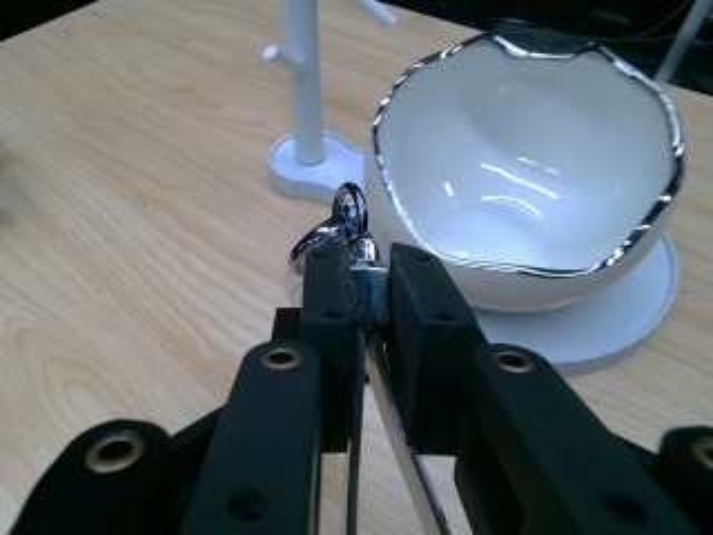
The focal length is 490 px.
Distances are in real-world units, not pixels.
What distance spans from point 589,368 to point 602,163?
102 millimetres

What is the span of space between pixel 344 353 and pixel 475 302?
0.476ft

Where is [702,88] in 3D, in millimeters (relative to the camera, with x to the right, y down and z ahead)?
(1033, -537, 1499)

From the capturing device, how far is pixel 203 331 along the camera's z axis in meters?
0.26

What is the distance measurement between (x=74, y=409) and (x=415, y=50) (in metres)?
0.40

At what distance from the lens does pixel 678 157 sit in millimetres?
205

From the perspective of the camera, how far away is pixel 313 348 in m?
0.07

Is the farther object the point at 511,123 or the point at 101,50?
the point at 101,50

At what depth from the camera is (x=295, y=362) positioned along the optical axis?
0.07 meters

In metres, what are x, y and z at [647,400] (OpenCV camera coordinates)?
(0.137, 0.063, 0.235)

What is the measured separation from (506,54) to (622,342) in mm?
145

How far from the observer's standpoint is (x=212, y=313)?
268 millimetres

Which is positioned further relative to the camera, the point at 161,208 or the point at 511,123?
the point at 161,208

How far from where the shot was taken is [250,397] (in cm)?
6.3

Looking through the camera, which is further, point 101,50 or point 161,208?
point 101,50

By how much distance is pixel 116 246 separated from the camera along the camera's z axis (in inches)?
11.87

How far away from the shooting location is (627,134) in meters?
0.23

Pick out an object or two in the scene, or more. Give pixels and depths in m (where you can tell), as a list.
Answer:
- clasp (350,226)
- bowl (526,168): 0.273 m
